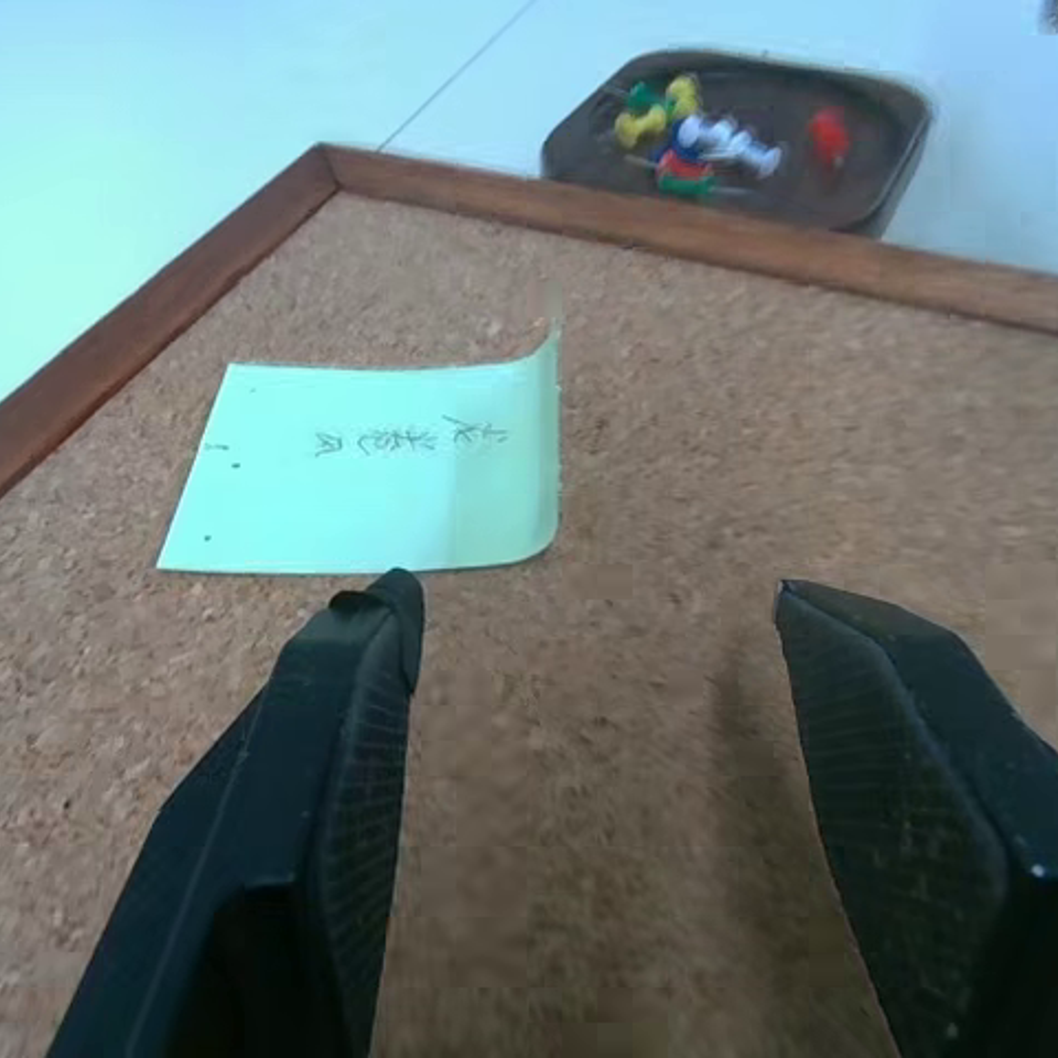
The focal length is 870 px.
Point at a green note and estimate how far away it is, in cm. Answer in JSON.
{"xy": [329, 468], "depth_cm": 15.4}
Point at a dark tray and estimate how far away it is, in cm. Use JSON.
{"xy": [774, 98], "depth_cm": 23.6}
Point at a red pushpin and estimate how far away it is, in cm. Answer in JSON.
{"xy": [827, 131], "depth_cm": 21.9}
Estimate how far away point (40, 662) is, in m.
0.131
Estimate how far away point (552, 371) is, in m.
0.166
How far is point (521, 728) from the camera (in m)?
0.118
